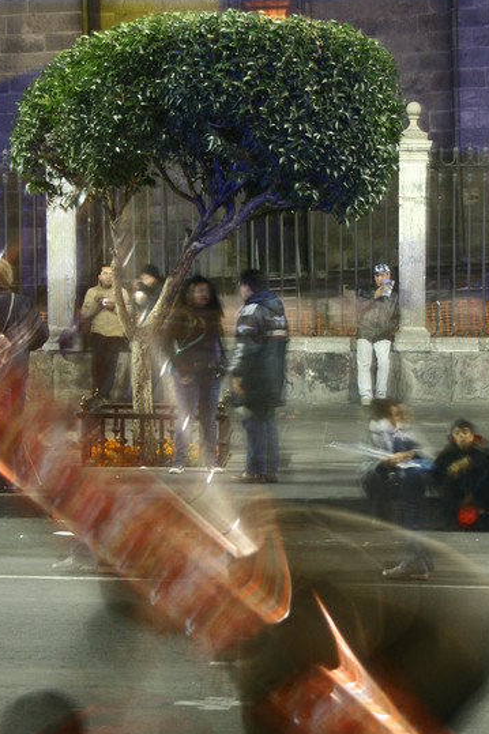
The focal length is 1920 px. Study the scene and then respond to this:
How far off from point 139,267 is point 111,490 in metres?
9.95

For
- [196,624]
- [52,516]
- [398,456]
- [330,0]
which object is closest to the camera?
[196,624]

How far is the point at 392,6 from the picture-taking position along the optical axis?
2577 cm

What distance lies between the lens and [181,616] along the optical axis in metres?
5.38

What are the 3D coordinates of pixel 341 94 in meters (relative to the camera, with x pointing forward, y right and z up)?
(15.11, 0.75, 2.12)

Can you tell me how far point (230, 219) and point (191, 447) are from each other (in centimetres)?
206

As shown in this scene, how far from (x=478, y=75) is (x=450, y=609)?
21.5m

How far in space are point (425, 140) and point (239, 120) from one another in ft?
17.1

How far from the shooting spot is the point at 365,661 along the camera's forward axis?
4135mm

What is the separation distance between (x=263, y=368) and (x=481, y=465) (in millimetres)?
1956

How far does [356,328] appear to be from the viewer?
62.8 ft

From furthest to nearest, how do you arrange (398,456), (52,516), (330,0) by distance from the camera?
(330,0), (52,516), (398,456)

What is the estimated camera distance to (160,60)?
1449cm

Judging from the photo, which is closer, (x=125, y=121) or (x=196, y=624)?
(x=196, y=624)

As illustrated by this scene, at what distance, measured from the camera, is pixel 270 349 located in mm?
13633

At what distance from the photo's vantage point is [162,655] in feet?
26.8

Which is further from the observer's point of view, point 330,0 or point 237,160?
point 330,0

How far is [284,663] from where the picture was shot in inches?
164

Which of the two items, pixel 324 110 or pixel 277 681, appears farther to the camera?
pixel 324 110

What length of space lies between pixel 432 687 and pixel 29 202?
18.3 metres

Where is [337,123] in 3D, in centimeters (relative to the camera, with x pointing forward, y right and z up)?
(1497, 71, 188)

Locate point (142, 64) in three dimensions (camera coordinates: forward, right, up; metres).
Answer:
(14.47, -0.77, 2.26)

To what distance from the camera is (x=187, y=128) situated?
14573 mm
